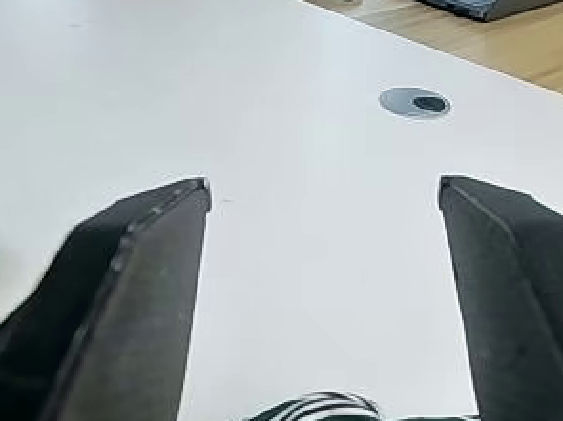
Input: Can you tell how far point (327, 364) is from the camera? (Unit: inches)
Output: ~9.4 inches
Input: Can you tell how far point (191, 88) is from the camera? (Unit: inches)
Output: ~17.7 inches
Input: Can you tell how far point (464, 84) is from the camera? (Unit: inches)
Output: ~19.1 inches
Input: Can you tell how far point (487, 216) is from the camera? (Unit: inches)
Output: ~3.1 inches
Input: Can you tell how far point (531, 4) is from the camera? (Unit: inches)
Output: ~28.1 inches
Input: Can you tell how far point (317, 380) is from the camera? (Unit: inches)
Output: ~9.1 inches
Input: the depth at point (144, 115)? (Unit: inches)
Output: ~16.1 inches
